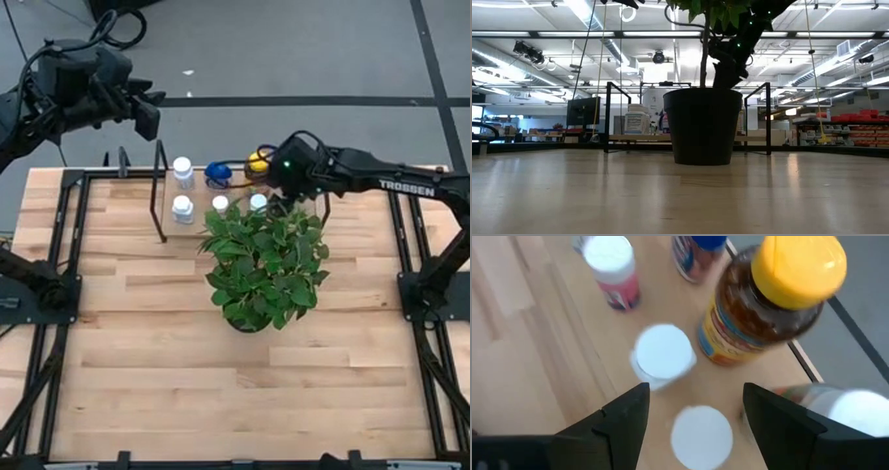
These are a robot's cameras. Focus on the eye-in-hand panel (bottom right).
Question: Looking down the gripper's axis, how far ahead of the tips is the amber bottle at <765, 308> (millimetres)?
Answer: About 34 millimetres, forward only.

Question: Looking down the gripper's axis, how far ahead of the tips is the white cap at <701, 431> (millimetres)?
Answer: About 31 millimetres, forward only.

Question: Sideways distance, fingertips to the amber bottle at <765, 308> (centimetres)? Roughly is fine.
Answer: Roughly 4 centimetres right.

